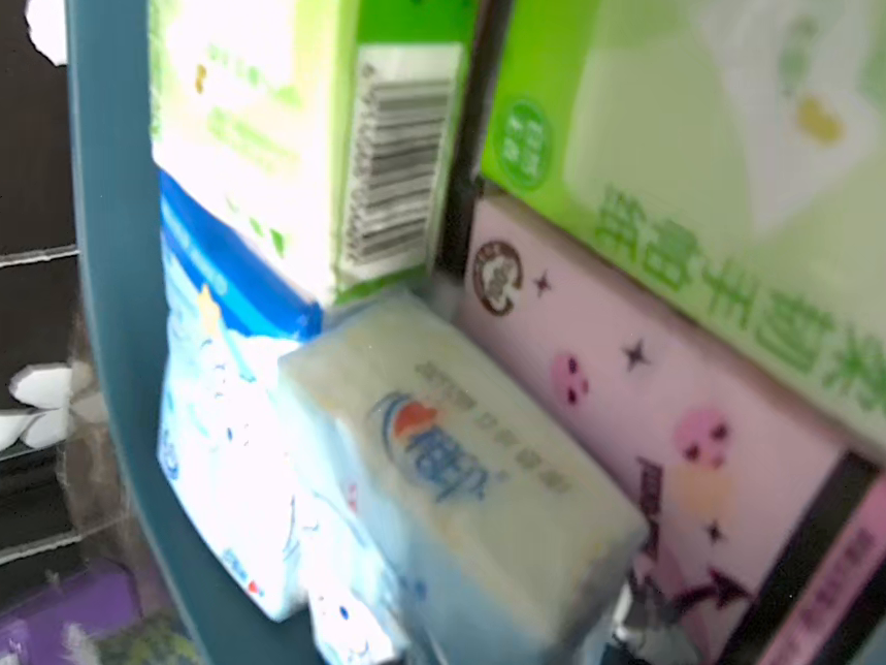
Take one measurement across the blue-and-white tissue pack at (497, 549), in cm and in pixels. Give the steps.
Real span: about 3.9 cm
Opposite edges: (372, 615), (616, 487)
Span in the image = sqrt((616 - 372)^2 + (615 - 487)^2) = 276 px
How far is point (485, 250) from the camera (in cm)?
10.3
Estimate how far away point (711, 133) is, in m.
0.077
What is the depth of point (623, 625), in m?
0.095
